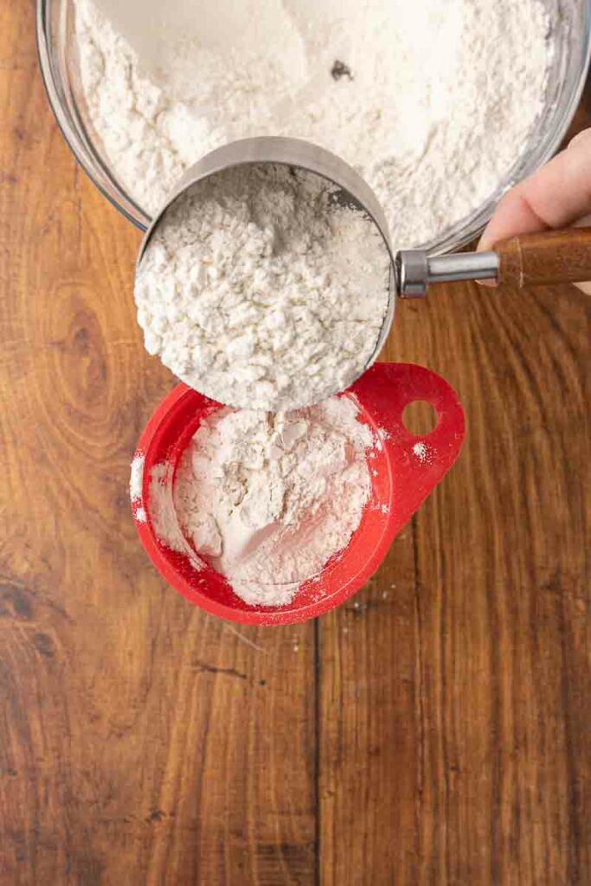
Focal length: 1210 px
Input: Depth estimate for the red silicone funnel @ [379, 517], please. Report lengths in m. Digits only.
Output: 0.401
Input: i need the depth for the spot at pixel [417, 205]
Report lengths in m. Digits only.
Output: 0.397
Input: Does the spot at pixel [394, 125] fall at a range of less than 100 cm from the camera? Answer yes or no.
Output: yes
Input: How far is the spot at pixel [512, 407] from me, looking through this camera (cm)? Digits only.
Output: 43.8
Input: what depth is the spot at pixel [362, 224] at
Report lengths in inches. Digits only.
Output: 13.8
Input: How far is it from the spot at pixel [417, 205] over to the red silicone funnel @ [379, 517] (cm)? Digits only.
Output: 10.4
